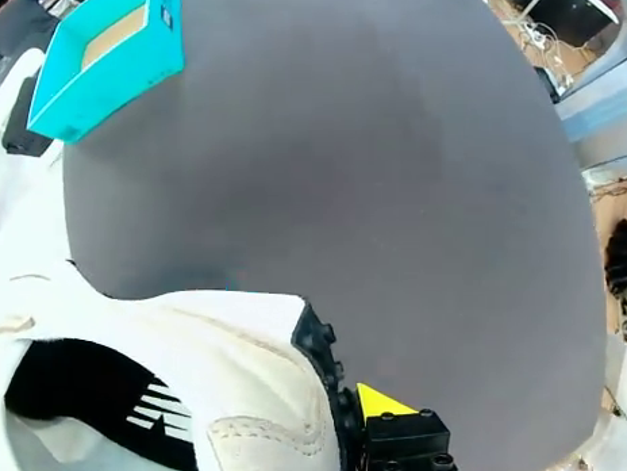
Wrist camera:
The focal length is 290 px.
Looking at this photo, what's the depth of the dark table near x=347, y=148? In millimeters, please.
383 mm
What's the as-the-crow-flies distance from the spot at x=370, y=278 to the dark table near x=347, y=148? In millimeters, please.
181 mm
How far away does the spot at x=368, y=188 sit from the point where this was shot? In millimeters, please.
377 mm
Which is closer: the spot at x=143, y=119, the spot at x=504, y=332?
the spot at x=504, y=332
